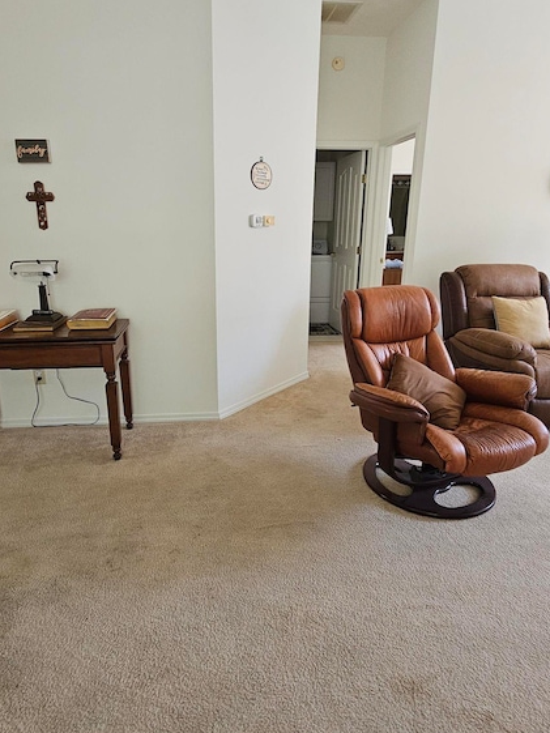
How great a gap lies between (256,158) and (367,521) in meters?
2.31

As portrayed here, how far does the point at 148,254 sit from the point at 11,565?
5.86 ft

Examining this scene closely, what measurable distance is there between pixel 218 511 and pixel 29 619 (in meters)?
0.86

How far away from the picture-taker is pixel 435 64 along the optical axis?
3461 millimetres

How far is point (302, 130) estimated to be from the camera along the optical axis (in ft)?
10.6

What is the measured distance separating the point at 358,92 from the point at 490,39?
4.01 feet

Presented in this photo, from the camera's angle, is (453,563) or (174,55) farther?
(174,55)

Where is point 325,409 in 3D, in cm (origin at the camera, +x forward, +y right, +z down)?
(332, 36, 30)

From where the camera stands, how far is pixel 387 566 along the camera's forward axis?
1877 millimetres

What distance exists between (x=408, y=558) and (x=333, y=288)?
13.9 ft

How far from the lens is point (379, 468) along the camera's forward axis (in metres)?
2.55

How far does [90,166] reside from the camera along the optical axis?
250cm

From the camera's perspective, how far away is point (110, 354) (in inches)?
92.3

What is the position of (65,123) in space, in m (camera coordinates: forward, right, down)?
(2.42, -1.21, -1.40)

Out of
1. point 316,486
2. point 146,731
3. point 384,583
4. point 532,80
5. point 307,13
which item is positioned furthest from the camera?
point 532,80

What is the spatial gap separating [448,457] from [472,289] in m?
1.95

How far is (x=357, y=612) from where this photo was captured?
5.45 feet

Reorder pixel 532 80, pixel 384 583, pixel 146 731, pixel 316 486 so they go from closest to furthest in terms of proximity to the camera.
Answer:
pixel 146 731, pixel 384 583, pixel 316 486, pixel 532 80

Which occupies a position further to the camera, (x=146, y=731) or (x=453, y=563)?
(x=453, y=563)

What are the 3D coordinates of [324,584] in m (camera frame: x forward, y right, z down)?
(1.77, 0.18, 0.83)

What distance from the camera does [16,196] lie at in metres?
2.48

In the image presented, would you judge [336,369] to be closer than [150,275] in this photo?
No

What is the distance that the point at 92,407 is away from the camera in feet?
9.61
